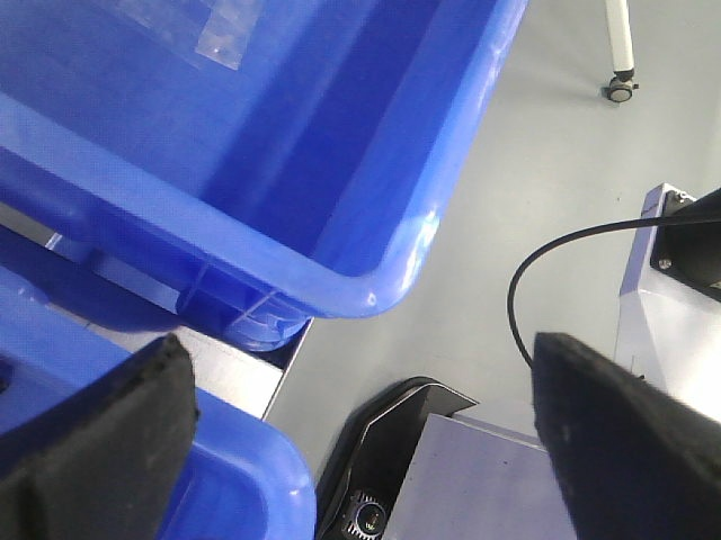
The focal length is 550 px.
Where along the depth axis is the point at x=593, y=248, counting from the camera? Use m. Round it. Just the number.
1.24
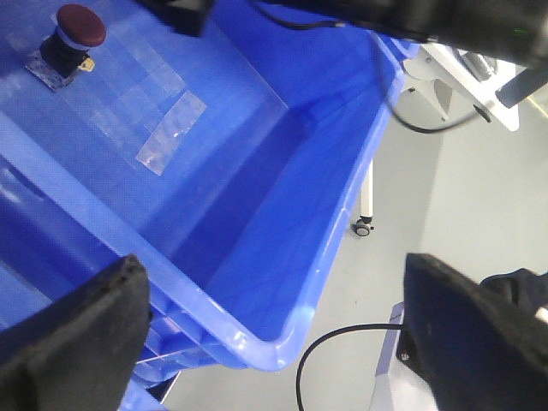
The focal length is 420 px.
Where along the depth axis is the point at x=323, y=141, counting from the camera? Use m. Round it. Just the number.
0.50
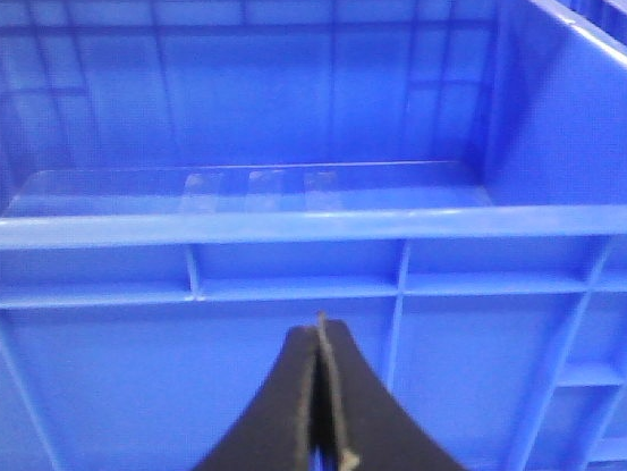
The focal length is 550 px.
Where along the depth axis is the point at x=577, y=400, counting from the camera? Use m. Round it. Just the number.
0.23
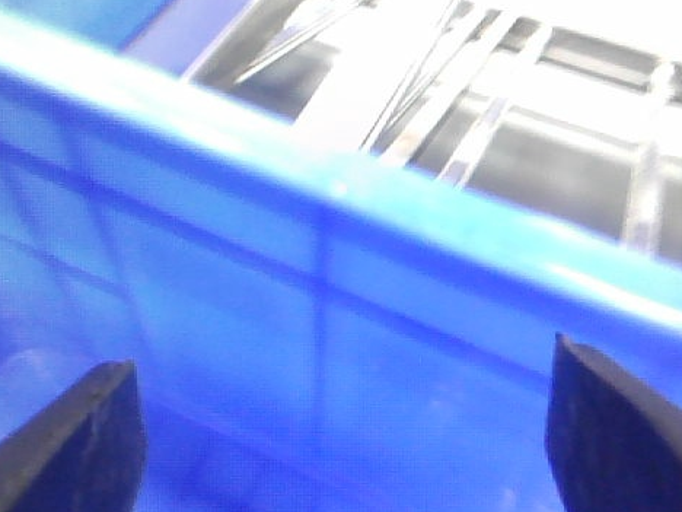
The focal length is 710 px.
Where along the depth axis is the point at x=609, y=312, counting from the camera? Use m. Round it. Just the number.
0.15
